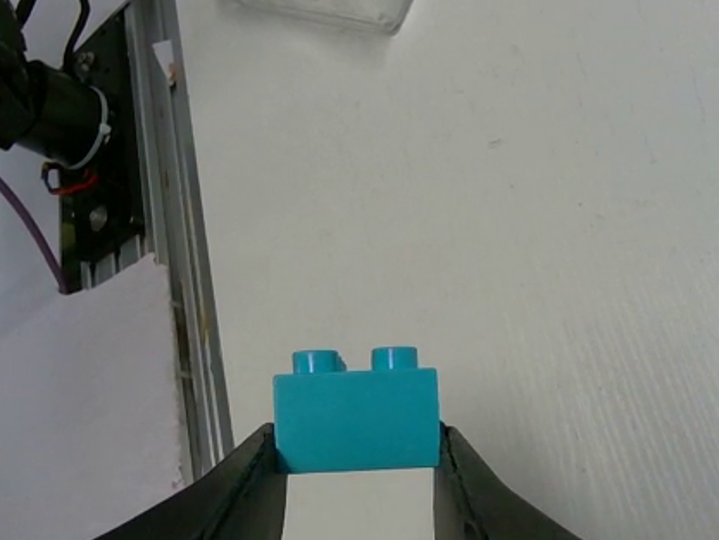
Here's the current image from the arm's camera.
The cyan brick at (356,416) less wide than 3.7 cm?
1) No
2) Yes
2
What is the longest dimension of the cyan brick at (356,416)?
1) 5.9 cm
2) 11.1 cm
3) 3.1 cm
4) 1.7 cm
3
